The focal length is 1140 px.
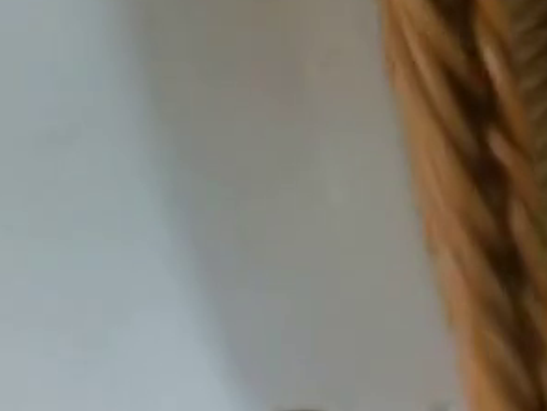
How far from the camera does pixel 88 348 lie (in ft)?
0.671

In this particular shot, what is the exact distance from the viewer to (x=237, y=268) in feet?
0.690

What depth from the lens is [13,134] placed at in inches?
7.68

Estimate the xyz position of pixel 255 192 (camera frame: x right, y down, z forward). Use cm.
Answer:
(-0.3, -0.2, 20.9)

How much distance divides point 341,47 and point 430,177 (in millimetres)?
55

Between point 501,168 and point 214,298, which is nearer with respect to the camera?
point 501,168

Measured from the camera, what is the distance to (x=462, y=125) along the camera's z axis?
0.508 ft

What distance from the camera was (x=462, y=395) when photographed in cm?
22.8

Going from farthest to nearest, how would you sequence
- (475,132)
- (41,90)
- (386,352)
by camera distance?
(386,352) → (41,90) → (475,132)

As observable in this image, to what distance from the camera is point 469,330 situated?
0.535 ft

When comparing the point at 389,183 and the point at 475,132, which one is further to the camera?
the point at 389,183

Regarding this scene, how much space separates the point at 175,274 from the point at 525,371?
71 millimetres

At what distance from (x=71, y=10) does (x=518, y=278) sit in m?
0.088

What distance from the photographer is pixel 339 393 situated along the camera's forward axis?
0.723 ft

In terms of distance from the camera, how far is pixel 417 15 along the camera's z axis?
152 mm

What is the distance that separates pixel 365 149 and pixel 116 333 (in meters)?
0.057

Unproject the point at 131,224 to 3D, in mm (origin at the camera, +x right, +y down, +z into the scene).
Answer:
(-25, 3, 203)

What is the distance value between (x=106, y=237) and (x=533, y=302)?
79 millimetres

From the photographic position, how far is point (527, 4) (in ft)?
0.676

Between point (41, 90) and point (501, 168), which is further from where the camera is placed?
point (41, 90)

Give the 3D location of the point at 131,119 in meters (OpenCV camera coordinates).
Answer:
(-0.025, -0.015, 0.201)

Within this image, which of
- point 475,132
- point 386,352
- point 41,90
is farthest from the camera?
point 386,352
